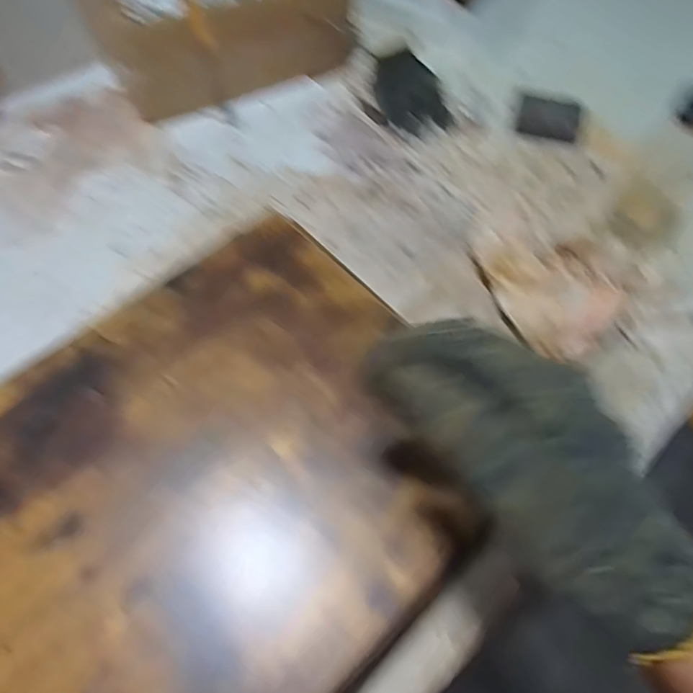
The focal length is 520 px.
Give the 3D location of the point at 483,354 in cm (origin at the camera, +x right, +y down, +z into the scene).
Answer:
(5.0, 0.3, 19.0)

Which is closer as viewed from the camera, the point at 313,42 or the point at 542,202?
the point at 542,202

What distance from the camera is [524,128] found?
2.401 feet

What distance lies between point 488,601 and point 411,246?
0.374 meters

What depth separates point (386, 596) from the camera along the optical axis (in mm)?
290

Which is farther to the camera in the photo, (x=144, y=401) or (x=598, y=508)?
(x=144, y=401)

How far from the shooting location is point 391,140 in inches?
27.55

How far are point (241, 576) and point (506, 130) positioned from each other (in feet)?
2.203

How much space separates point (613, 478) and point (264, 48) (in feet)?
2.364

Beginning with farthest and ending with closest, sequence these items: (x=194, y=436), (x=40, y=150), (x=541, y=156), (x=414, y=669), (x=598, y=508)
1. (x=541, y=156)
2. (x=40, y=150)
3. (x=414, y=669)
4. (x=194, y=436)
5. (x=598, y=508)

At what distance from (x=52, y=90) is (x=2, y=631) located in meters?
0.699

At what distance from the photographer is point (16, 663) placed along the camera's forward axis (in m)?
0.270

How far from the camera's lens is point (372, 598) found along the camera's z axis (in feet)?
0.943

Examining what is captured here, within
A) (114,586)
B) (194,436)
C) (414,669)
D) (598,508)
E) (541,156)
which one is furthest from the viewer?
(541,156)

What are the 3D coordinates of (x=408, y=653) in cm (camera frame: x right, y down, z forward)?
(4.8, 23.8, 40.4)

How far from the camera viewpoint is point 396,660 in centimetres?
40.1

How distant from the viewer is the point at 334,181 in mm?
646

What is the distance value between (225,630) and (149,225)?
45.0cm

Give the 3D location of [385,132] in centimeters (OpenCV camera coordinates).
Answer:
(5.3, -29.2, 70.8)

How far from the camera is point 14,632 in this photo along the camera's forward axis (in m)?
0.276

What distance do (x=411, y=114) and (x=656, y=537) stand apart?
67.5cm

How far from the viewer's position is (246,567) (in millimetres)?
296

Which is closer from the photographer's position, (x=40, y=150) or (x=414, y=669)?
(x=414, y=669)
